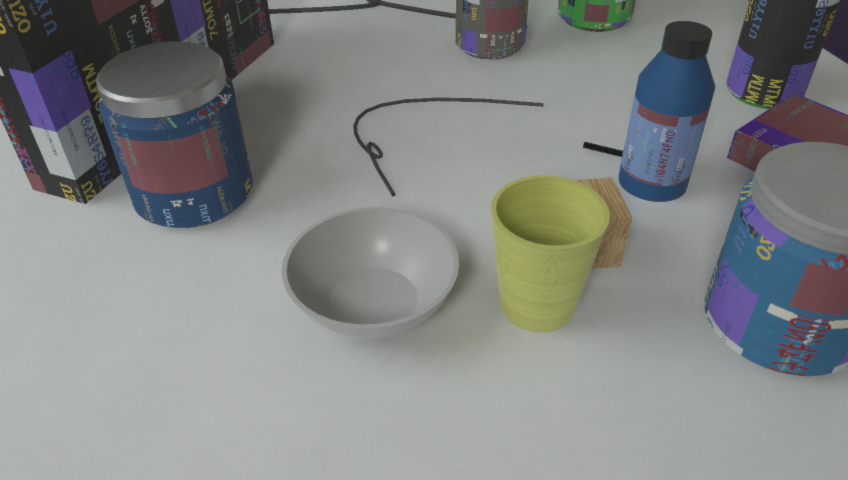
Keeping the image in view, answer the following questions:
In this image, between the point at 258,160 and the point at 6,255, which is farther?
the point at 258,160

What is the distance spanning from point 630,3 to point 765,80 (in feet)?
0.586

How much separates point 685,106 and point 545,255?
0.572ft

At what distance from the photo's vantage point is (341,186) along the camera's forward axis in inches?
22.10

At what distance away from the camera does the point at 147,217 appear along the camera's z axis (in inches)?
20.47

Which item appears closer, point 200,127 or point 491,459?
point 491,459

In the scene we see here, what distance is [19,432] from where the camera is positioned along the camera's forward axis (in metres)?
0.398

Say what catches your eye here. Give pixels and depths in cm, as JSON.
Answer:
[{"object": "bolt", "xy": [603, 149], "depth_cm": 58.4}, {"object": "bowl", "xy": [370, 271], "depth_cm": 48.4}]

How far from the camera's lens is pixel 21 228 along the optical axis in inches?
20.79

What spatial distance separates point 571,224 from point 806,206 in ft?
0.425

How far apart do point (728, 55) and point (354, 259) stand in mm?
453

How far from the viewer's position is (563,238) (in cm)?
45.5

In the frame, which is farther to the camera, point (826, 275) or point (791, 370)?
point (791, 370)

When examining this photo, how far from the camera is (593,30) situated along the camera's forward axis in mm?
752

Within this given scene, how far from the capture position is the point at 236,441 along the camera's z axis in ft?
1.287

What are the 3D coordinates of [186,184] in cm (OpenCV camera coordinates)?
(-16.1, -3.8, 49.5)

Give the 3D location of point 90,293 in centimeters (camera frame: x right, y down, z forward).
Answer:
(-21.7, 3.5, 47.8)

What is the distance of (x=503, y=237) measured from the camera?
15.91 inches
